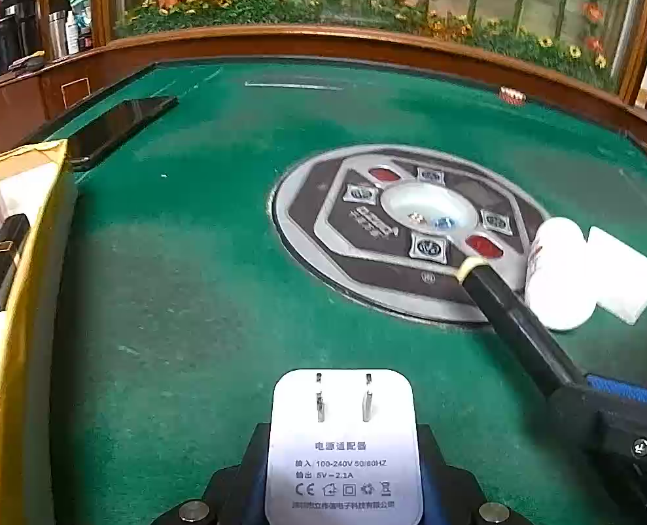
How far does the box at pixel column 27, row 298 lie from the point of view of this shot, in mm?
~116 mm
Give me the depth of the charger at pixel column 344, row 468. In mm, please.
~91 mm
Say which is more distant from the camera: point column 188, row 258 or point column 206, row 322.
point column 188, row 258
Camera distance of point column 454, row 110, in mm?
~429 mm
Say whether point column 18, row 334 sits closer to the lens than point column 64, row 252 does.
yes
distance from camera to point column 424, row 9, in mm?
~1051 mm
